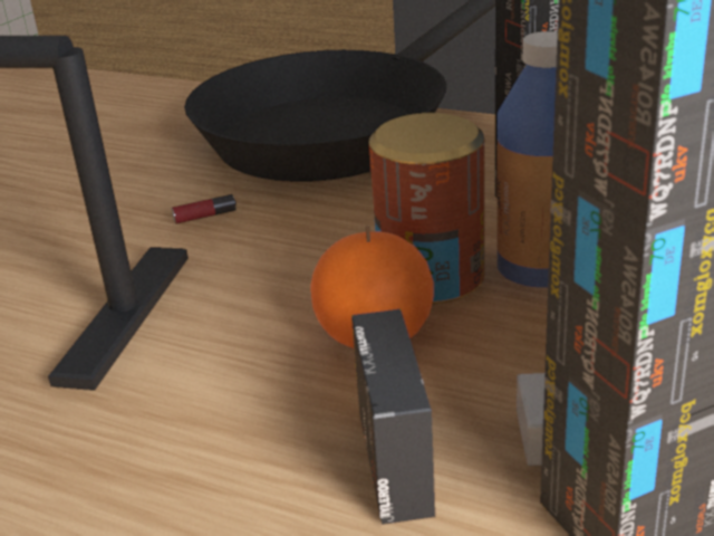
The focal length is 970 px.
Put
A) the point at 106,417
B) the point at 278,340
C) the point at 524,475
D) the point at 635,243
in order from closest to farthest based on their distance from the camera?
1. the point at 635,243
2. the point at 524,475
3. the point at 106,417
4. the point at 278,340

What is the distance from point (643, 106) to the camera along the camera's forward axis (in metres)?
0.33

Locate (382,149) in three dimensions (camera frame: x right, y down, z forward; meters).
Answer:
(0.016, -0.075, 0.610)

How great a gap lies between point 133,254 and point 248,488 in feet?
0.94

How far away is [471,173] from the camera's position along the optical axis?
2.002ft

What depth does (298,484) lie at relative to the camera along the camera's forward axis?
1.680 feet

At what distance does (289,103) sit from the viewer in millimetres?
983

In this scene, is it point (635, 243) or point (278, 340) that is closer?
point (635, 243)

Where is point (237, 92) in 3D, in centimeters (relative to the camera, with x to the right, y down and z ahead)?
(-11.8, -17.3, 95.9)

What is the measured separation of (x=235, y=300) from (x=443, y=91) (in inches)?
12.25

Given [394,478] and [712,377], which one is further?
[394,478]

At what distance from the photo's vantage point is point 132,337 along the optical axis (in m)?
0.64

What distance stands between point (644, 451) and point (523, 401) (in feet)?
0.37

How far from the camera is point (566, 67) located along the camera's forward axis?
36.6 cm

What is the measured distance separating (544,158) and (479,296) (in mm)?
105

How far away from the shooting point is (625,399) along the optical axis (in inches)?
15.39

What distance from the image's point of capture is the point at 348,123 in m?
0.93

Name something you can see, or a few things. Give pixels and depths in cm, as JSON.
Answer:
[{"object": "pan", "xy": [320, 104], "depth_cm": 97.4}, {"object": "can", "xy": [434, 195], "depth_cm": 60.6}, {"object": "battery", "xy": [203, 209], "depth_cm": 77.6}, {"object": "box", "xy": [394, 417], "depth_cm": 44.9}]
